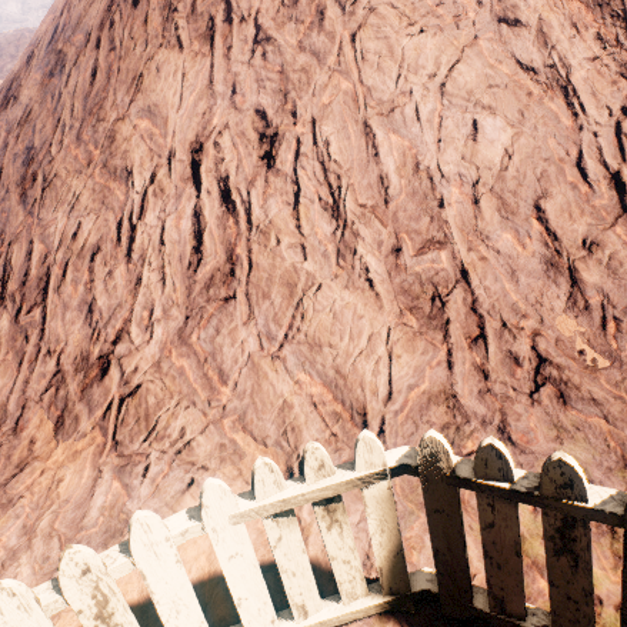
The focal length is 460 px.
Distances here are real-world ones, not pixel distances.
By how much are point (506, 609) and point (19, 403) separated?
4.40 meters

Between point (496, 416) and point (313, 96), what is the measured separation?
3121mm

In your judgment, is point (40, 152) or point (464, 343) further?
point (40, 152)

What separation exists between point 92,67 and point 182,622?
678 centimetres

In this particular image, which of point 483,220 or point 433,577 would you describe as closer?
point 433,577

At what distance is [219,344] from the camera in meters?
3.82

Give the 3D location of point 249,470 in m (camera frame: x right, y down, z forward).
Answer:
(-0.46, 1.08, 3.20)

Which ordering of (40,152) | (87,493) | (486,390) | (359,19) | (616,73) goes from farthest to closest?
(40,152) > (359,19) > (616,73) > (87,493) > (486,390)

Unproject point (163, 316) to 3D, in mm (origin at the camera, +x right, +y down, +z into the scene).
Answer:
(-1386, 19, 4108)

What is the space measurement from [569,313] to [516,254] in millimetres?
534

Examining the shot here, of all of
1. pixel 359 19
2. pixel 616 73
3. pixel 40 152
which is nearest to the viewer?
pixel 616 73

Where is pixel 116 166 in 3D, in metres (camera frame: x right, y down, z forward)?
(-2.29, -1.71, 5.07)

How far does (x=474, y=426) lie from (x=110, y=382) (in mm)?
3034

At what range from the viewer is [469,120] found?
12.3 ft

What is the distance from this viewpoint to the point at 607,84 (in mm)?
3651

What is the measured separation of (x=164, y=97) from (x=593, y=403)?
497 cm

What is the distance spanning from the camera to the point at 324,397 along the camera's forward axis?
3369 mm

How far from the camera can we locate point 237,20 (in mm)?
4712

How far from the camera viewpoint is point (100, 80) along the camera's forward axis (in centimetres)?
580

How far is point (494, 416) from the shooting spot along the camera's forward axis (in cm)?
304

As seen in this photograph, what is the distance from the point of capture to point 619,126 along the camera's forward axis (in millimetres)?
3566

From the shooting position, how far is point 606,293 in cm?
325

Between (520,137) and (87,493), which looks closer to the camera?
(87,493)
